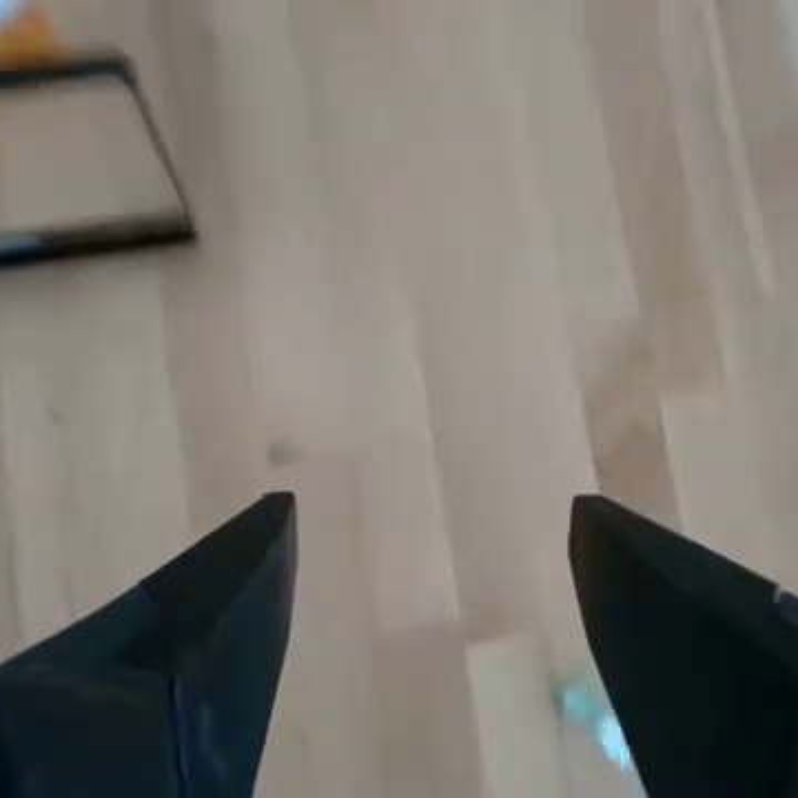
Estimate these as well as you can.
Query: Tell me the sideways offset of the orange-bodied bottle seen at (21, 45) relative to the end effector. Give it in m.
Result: left by 0.17m
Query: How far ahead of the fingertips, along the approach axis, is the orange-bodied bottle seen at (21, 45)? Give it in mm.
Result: about 265mm
